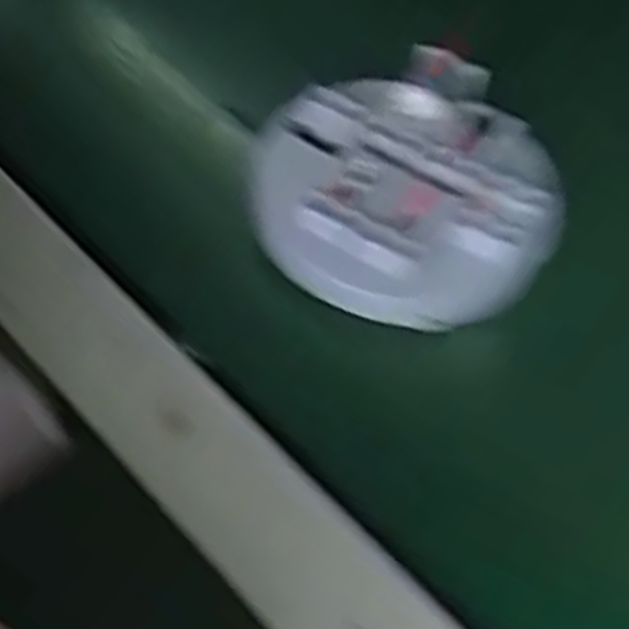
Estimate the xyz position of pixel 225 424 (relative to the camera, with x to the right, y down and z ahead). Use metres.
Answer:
(-0.028, 0.035, 0.319)

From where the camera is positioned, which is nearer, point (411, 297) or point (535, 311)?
point (411, 297)

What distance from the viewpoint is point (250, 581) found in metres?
0.289

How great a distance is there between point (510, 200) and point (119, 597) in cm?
18.6

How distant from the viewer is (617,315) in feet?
2.607

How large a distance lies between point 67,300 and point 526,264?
0.510 ft

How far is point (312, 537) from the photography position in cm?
29.8

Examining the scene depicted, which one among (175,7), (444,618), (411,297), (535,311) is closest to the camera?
(444,618)

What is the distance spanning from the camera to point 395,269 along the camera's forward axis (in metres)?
0.344

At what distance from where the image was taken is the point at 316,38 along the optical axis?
0.846 meters

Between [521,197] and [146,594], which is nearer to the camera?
[146,594]

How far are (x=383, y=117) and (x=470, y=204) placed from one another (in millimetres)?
46

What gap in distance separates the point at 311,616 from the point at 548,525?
0.792 metres

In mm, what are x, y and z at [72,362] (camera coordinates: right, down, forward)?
(-78, 15, 326)

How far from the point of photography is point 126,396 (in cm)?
32.1

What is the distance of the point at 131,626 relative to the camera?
0.968 ft

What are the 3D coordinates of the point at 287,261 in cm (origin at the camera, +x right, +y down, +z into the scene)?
(-1.0, -1.8, 35.8)

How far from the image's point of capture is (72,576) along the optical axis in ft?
0.990

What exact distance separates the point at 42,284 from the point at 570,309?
53.5cm

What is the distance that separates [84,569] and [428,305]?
0.459 feet

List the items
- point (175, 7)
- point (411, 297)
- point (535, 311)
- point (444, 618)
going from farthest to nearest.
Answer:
point (175, 7)
point (535, 311)
point (411, 297)
point (444, 618)

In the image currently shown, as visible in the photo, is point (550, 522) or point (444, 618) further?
point (550, 522)

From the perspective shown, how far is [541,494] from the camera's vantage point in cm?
99.6
